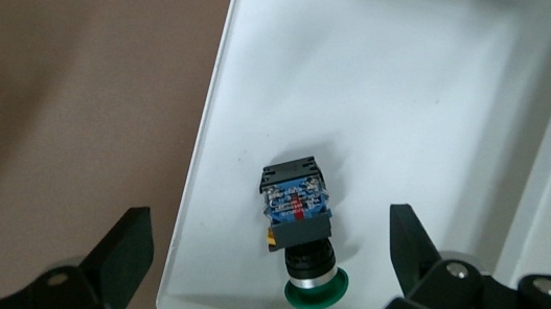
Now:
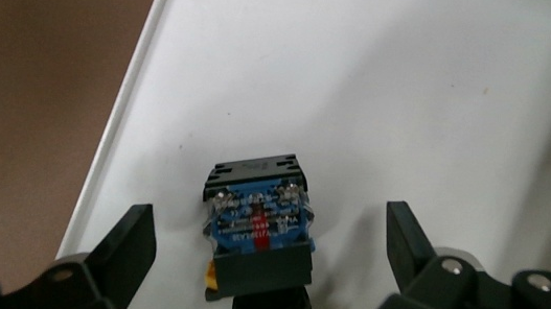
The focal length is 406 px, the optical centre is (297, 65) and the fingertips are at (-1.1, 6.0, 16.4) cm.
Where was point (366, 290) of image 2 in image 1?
[369, 235]
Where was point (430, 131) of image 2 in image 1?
[401, 131]
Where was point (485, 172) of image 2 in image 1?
[441, 153]
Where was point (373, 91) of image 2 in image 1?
[362, 110]
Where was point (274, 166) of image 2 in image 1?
[301, 168]
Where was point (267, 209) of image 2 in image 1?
[300, 195]
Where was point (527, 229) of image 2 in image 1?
[472, 186]
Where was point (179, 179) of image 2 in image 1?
[241, 179]
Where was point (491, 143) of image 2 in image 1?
[444, 134]
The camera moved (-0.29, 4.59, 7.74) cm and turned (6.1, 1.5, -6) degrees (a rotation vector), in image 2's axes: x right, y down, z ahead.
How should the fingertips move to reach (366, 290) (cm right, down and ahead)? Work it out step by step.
Same point in image 1: (369, 235)
Lens distortion: small
Corrected for the turn = (369, 235) rotated by (-6.1, -1.5, 6) degrees = (340, 294)
Shift in x = 340 - 366 = -26 px
Pixels from centre = 340 - 297 = 43 px
Depth = (focal length × move right - pixels from centre × move ahead) / shift = (406 × (-0.29) - 43 × 7.74) / (-26) = (-117.74 - 332.82) / (-26) = -450.56 / (-26) = 17.3 cm
Right of the camera = (x - centre x) × depth / focal length = (366 - 297) × 17.3 / 406 = 2.9 cm
Down from the camera = (y - centre y) × depth / focal length = (290 - 65) × 17.3 / 406 = 9.6 cm
Offset = (right, down, depth) - fingertips = (2.9, 9.6, 17.3) - (-1.1, 6.0, 16.4) = (4.0, 3.6, 0.9) cm
Would the fingertips close on that exact spot? no
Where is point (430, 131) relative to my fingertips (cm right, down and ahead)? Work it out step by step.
Same point in image 1: (401, 131)
Lens distortion: small
Corrected for the turn = (401, 131) rotated by (-6.1, -1.5, 6) degrees = (382, 186)
Shift in y = 186 - 131 = 55 px
Pixels from centre = 186 - 65 = 121 px
Depth = (focal length × move down - pixels from centre × move ahead) / shift = (406 × 4.59 - 121 × 7.74) / 55 = (1863.54 - 936.54) / 55 = 927 / 55 = 16.9 cm
Right of the camera = (x - centre x) × depth / focal length = (430 - 297) × 16.9 / 406 = 5.5 cm
Down from the camera = (y - centre y) × depth / focal length = (131 - 65) × 16.9 / 406 = 2.7 cm
Offset = (right, down, depth) - fingertips = (5.5, 2.7, 16.9) - (-1.1, 6.0, 16.4) = (6.6, -3.3, 0.5) cm
Would the fingertips close on that exact spot? no
